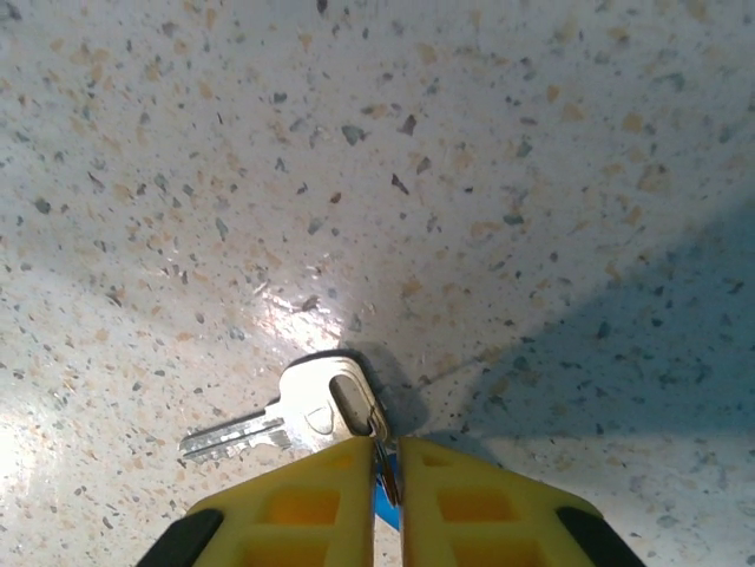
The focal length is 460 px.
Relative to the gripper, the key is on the left.
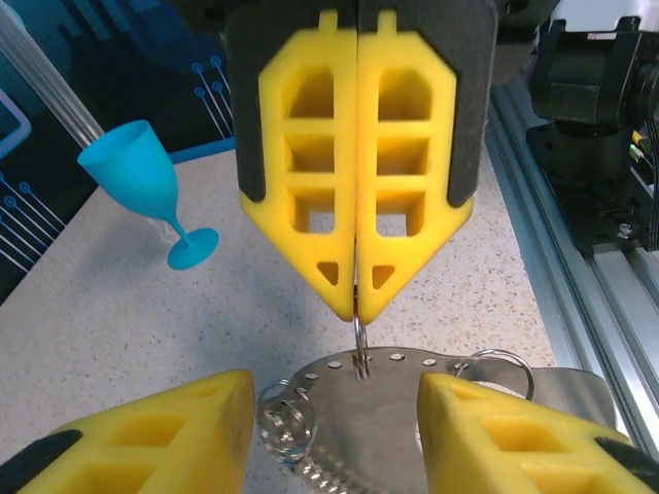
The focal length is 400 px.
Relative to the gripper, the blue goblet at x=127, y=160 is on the left.
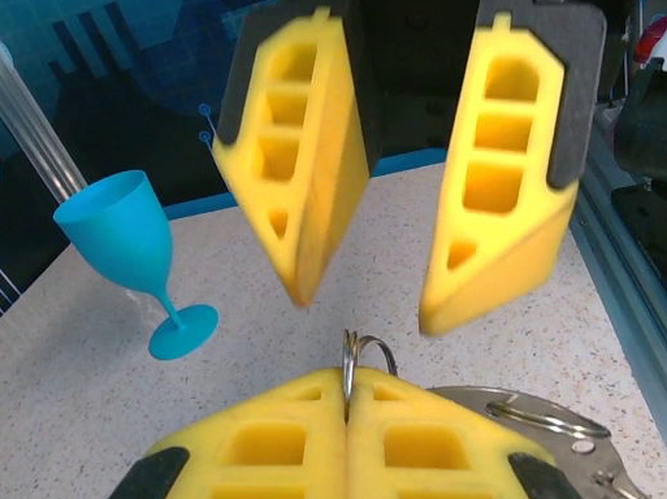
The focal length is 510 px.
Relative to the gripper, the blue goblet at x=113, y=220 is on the left.
